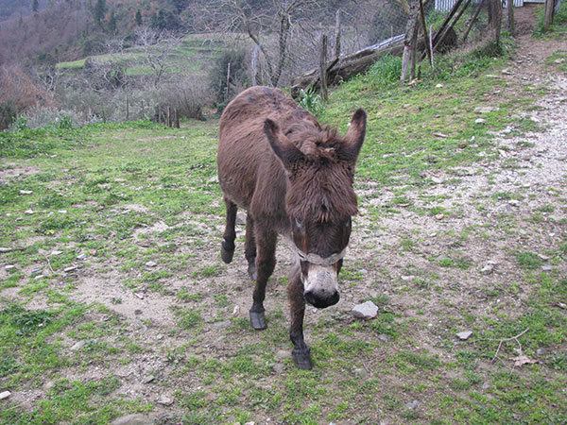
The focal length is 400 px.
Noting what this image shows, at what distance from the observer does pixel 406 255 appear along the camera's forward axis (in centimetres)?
434

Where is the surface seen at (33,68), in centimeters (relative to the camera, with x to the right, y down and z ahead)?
(-2223, -1282, 3528)

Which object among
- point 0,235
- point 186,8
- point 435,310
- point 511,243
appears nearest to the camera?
point 435,310

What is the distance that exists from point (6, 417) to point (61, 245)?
2.81 meters

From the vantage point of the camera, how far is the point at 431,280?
387cm

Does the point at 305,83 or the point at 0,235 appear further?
the point at 305,83

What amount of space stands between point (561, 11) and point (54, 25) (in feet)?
186

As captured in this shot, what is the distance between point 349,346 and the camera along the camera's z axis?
123 inches

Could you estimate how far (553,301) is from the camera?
339 centimetres

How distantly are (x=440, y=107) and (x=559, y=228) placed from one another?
174 inches

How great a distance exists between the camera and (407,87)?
32.4 feet

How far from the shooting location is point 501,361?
9.48 feet

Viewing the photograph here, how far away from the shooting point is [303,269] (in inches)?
97.7

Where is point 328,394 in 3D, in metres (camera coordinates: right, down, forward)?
(0.30, 1.23, 2.68)

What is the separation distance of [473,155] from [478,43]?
5.34 metres

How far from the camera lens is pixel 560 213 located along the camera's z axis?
4.61 metres

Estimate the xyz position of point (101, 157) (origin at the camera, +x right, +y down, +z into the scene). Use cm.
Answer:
(-445, -135, 971)

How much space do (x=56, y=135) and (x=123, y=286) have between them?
9.38 metres

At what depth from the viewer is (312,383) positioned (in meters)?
2.77

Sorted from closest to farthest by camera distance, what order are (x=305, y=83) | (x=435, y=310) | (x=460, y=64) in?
(x=435, y=310) → (x=460, y=64) → (x=305, y=83)

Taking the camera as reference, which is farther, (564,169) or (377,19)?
(377,19)

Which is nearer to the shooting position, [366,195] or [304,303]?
[304,303]

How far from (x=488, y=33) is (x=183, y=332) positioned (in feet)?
34.5
